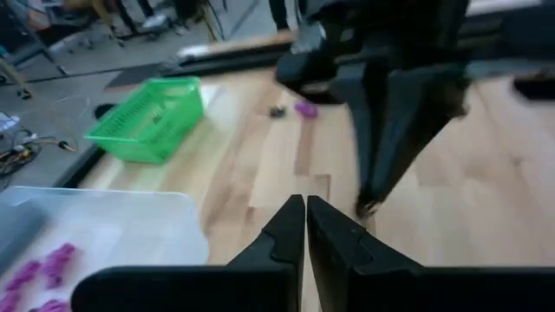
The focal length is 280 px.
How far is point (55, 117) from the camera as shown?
8.935ft

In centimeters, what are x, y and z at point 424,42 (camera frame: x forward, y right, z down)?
(15.6, 8.1, -6.5)

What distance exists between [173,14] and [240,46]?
4.065 meters

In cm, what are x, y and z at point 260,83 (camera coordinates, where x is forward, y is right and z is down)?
(50.1, -3.5, -13.4)

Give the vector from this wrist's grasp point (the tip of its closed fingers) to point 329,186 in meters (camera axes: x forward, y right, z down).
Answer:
(0.190, 0.043, 0.011)

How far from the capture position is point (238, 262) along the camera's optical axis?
0.191 ft

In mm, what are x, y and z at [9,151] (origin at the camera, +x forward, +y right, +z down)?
(2342, -2275, -61)

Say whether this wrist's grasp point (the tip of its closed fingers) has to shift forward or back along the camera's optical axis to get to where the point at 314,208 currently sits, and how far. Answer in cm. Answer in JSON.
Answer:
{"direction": "back", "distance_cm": 1.8}

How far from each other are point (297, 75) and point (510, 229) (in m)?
0.212

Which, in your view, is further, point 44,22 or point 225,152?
point 44,22

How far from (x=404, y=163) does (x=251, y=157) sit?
0.224 m

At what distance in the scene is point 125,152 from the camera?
0.386 m

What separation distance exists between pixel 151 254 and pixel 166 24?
4392mm

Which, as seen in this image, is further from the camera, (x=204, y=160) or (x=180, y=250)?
(x=204, y=160)

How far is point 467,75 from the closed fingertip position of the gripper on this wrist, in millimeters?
116

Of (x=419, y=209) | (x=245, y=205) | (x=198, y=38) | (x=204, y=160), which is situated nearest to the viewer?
(x=419, y=209)

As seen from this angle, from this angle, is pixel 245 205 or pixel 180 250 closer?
pixel 180 250

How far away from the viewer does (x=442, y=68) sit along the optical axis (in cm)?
15.1

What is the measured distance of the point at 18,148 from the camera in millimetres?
2351

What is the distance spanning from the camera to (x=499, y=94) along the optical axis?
1.125 ft

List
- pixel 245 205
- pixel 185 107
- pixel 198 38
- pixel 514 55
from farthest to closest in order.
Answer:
pixel 198 38
pixel 185 107
pixel 245 205
pixel 514 55

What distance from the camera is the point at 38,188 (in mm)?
302

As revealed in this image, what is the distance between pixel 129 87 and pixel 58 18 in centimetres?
249.5

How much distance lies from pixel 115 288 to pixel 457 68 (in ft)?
0.566

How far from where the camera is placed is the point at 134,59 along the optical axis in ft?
11.261

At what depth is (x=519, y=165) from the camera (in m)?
0.266

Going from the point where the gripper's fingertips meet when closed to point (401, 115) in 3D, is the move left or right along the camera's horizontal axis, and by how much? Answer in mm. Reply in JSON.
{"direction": "right", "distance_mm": 61}
